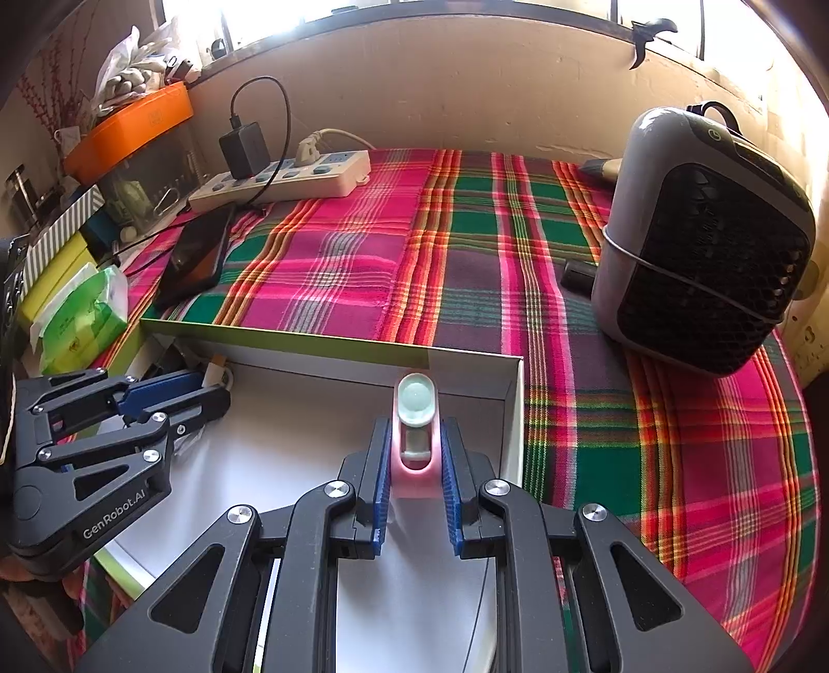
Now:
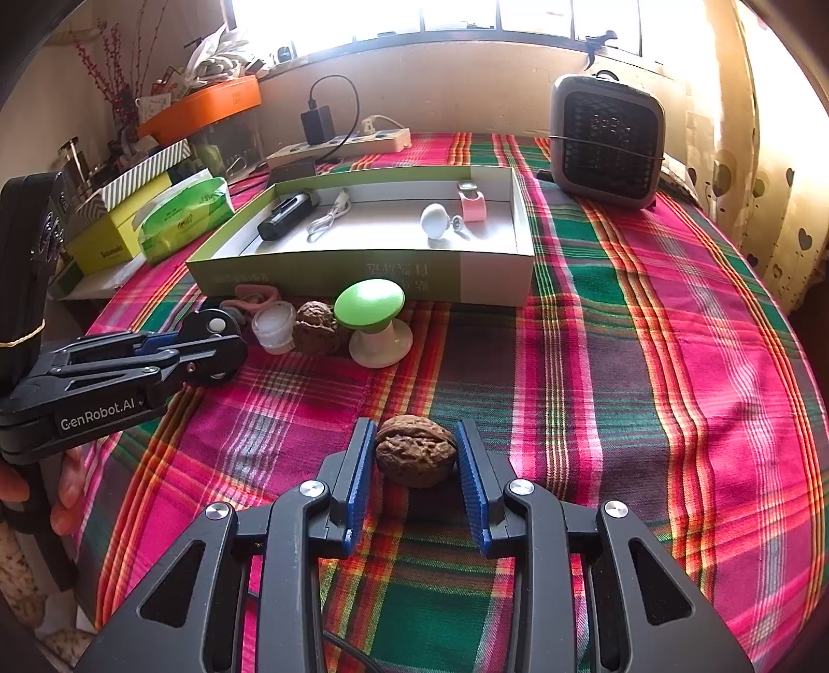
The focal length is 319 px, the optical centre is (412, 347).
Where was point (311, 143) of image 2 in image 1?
[236, 177]
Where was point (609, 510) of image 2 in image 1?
on the gripper
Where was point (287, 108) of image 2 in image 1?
[222, 118]
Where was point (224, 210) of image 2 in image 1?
[110, 327]
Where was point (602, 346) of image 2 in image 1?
out of view
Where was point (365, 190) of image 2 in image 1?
[249, 354]
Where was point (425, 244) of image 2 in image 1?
hidden
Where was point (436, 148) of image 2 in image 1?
[404, 186]
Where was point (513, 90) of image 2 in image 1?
[525, 88]
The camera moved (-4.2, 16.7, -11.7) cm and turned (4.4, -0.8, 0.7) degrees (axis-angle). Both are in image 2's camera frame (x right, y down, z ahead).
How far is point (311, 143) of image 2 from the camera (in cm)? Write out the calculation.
Same point in image 1: (236, 177)
Lens distortion: too large to triangulate
Estimated depth ≈ 44.9 cm
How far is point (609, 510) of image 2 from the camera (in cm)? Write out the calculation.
Same point in image 1: it moves with the camera, so can't triangulate
Estimated depth ≈ 6.3 cm
